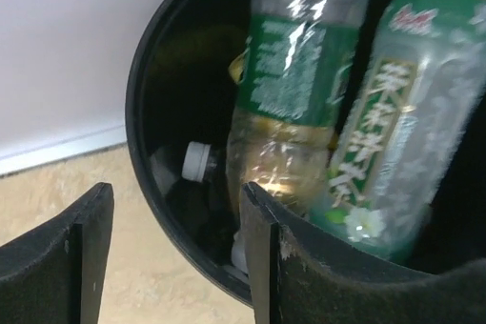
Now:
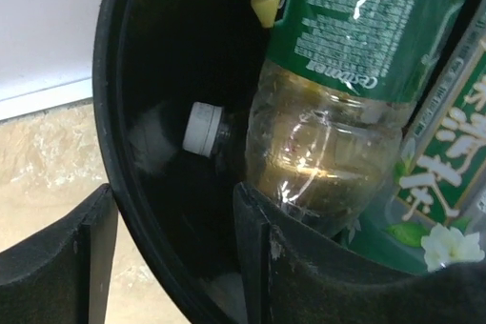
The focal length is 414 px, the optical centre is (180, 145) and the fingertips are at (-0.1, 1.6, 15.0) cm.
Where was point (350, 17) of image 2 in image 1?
[280, 77]
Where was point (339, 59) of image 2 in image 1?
[277, 102]
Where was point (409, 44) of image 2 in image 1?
[317, 91]
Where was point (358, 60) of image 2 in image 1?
[289, 102]
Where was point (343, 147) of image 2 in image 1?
[289, 158]
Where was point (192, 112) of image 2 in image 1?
[188, 149]
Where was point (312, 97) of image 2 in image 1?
[264, 127]
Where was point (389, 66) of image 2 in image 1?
[307, 104]
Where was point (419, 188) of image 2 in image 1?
[341, 184]
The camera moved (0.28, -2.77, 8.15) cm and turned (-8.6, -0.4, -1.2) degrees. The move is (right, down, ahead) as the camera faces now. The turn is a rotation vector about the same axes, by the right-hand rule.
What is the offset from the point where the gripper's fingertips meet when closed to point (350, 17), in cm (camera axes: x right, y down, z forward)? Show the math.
Match in image 1: (280, 77)
Lens distortion: small
Without the rotation = (280, 77) rotated by (8.6, 0.4, 1.2) degrees = (289, 13)
Disparity in x = 289 − 350 = -61 px
Pixels from centre = 289 − 180 = 109 px
Depth = (focal length × move right − pixels from centre × move ahead) ÷ disparity = (414 × 0.28 − 109 × 8.15) ÷ (-61) = (115.92 − 888.35) ÷ (-61) = -772.43 ÷ (-61) = 12.7 cm
Right of the camera = (x − centre x) × depth ÷ focal length = (350 − 180) × 12.7 ÷ 414 = 5.2 cm
Down from the camera = (y − centre y) × depth ÷ focal length = (17 − 145) × 12.7 ÷ 414 = -3.9 cm
From the fingertips = (right, down, depth) − fingertips = (5.2, -3.9, 12.7) − (-0.1, 1.6, 15.0) = (5.3, -5.5, -2.3) cm
Between the fingers? no
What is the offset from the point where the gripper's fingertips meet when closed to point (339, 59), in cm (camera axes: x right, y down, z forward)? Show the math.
Match in image 1: (277, 102)
Lens distortion: small
Without the rotation = (277, 102) rotated by (8.6, 0.4, 1.2) degrees = (284, 40)
Disparity in x = 284 − 339 = -55 px
Pixels from centre = 284 − 180 = 104 px
Depth = (focal length × move right − pixels from centre × move ahead) ÷ disparity = (414 × 0.28 − 104 × 8.15) ÷ (-55) = (115.92 − 847.6) ÷ (-55) = -731.68 ÷ (-55) = 13.3 cm
Right of the camera = (x − centre x) × depth ÷ focal length = (339 − 180) × 13.3 ÷ 414 = 5.1 cm
Down from the camera = (y − centre y) × depth ÷ focal length = (59 − 145) × 13.3 ÷ 414 = -2.8 cm
From the fingertips = (right, down, depth) − fingertips = (5.1, -2.8, 13.3) − (-0.1, 1.6, 15.0) = (5.2, -4.4, -1.7) cm
Between the fingers? no
